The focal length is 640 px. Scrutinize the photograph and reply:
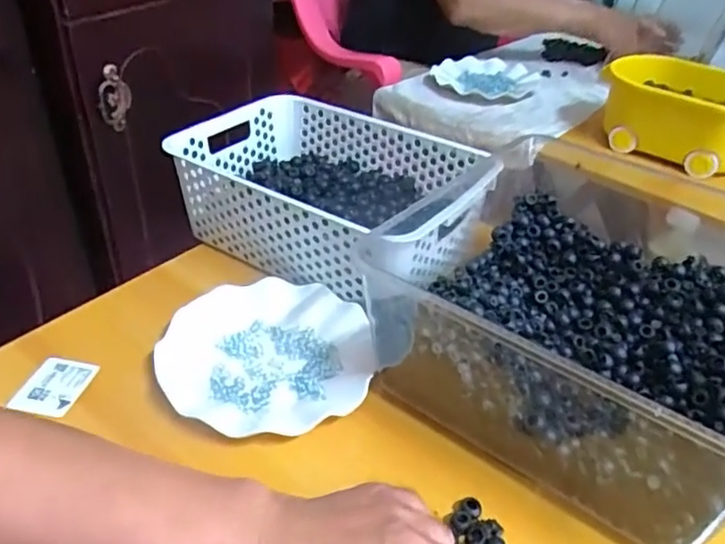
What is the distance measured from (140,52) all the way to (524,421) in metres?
0.737

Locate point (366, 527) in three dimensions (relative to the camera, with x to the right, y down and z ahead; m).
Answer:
(0.002, 0.136, 0.341)

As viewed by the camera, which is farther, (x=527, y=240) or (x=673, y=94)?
(x=673, y=94)

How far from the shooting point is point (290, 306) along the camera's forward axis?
0.608m

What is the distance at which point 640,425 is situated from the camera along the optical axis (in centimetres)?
49.2

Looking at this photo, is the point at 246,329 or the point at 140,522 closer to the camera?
the point at 140,522

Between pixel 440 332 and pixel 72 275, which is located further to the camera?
pixel 72 275

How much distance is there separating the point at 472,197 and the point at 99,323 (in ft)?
1.198

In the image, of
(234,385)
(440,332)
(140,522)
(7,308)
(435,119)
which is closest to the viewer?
(140,522)

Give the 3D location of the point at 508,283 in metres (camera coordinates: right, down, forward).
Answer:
(0.139, 0.011, 0.606)

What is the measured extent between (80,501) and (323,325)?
0.300m

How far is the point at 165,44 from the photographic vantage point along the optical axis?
919 millimetres

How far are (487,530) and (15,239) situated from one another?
669 millimetres

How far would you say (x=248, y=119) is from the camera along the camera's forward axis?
753mm

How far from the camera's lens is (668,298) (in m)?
0.568

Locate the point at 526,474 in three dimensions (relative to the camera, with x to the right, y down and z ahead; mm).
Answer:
(119, 147, 465)

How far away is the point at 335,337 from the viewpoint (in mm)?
582

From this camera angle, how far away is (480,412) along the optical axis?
0.465 meters

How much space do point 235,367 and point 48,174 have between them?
0.430 m

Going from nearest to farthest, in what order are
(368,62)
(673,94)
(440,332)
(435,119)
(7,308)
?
(440,332) → (7,308) → (673,94) → (435,119) → (368,62)

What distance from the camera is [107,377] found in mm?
554

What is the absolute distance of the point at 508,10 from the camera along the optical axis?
123.2 centimetres

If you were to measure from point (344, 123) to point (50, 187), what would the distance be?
383 millimetres
